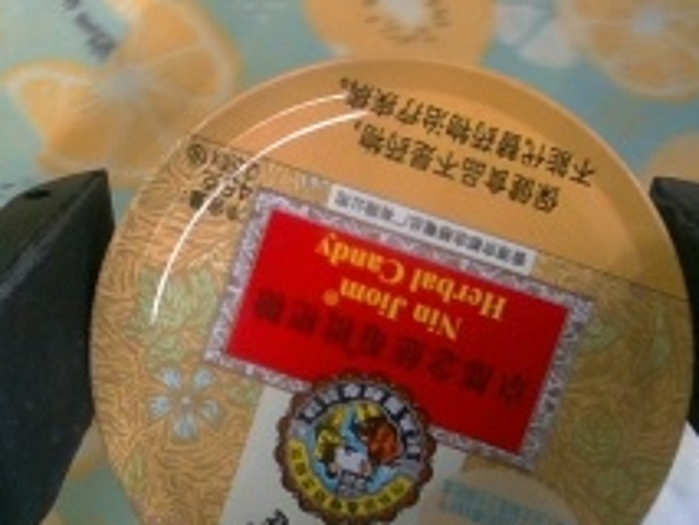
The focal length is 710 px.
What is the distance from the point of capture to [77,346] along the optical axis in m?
0.076

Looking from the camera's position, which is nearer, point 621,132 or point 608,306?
point 608,306

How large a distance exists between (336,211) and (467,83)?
19mm

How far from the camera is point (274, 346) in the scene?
0.075m

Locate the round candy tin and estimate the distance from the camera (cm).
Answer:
[388, 362], 7.5 cm

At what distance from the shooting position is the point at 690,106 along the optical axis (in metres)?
0.180

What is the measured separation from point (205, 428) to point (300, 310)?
0.053 feet

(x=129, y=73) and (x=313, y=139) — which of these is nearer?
(x=313, y=139)

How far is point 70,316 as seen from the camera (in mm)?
74

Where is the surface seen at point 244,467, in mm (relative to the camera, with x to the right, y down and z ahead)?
(-11, 22, 74)

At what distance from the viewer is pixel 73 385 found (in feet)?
0.244

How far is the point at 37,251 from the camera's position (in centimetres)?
6.8

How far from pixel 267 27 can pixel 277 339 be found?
0.114 meters

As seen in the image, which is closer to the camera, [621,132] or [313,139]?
[313,139]

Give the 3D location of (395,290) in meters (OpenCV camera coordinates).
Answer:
(0.005, 0.003, 0.075)

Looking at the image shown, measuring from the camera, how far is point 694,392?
0.265 feet

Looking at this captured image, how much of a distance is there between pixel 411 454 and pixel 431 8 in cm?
13.3

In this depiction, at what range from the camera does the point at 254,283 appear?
0.075 m
